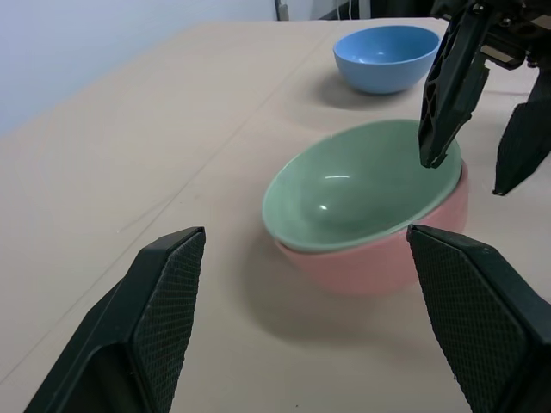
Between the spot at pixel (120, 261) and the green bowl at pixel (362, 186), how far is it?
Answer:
220 mm
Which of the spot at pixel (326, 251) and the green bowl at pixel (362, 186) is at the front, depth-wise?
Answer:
the spot at pixel (326, 251)
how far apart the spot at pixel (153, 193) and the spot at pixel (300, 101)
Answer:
223 mm
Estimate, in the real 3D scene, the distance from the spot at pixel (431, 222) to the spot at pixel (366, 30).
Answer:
414 mm
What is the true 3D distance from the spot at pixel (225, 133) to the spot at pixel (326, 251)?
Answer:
276 mm
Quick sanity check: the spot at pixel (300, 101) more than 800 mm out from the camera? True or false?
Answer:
false
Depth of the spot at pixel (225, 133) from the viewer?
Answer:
422 mm
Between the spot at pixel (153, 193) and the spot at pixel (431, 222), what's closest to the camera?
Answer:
the spot at pixel (431, 222)
